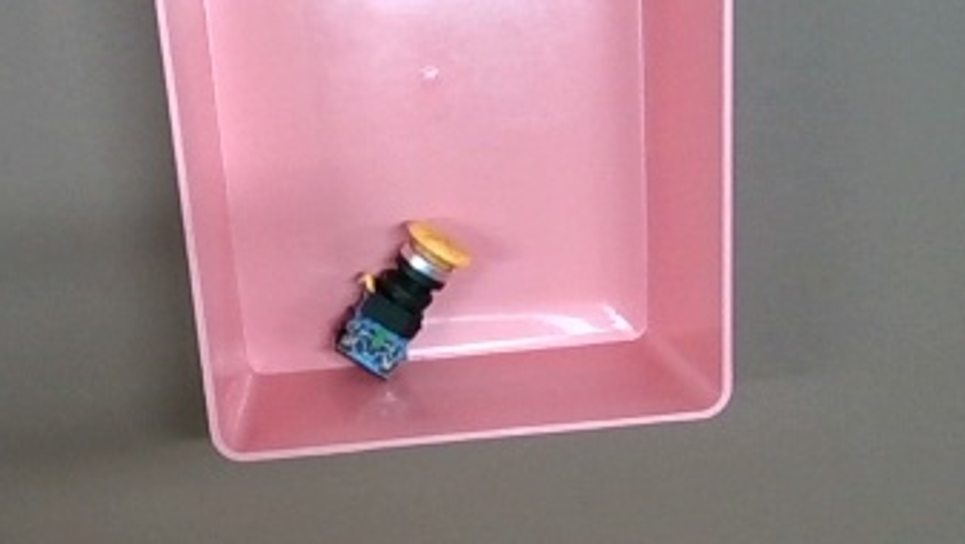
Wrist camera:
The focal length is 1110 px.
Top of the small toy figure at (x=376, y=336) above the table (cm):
3.3
